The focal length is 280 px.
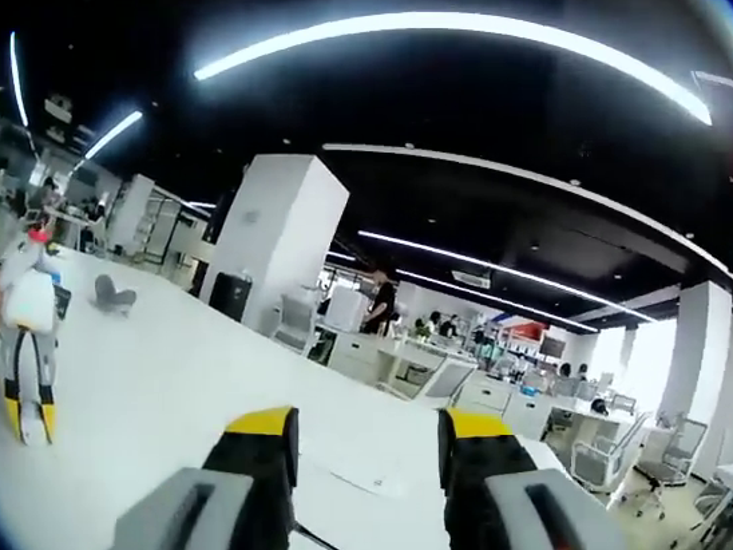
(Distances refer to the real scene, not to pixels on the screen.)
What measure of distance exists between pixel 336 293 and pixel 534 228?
2657mm

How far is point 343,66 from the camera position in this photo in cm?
193.8

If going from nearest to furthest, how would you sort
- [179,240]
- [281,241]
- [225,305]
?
[225,305]
[281,241]
[179,240]

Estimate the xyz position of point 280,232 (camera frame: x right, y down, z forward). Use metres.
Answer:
(-0.968, -0.488, 3.053)

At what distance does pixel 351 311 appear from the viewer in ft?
8.671

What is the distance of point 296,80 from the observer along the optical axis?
2213 mm

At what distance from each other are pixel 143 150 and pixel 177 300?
5.575 metres

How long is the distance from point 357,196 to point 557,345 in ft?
14.329

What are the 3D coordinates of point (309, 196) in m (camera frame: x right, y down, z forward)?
(-0.696, -0.976, 3.338)

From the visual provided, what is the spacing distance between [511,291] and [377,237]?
2600mm

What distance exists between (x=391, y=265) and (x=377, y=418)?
4414mm

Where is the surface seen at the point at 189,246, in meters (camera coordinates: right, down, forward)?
(-3.984, -0.680, 5.442)

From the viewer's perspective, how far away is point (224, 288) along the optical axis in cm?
277.8

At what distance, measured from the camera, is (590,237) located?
2760mm

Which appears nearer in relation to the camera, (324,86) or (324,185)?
(324,86)

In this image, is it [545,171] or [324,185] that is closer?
[545,171]

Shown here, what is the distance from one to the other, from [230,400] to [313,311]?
7.096 feet

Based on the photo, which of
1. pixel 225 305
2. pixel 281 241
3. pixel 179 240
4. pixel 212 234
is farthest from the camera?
pixel 179 240

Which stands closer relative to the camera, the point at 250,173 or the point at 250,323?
the point at 250,323

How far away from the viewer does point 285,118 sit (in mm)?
2826

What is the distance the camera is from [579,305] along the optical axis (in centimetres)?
419.2

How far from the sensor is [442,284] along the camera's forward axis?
4790 millimetres

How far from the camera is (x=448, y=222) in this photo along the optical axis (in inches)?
157.04
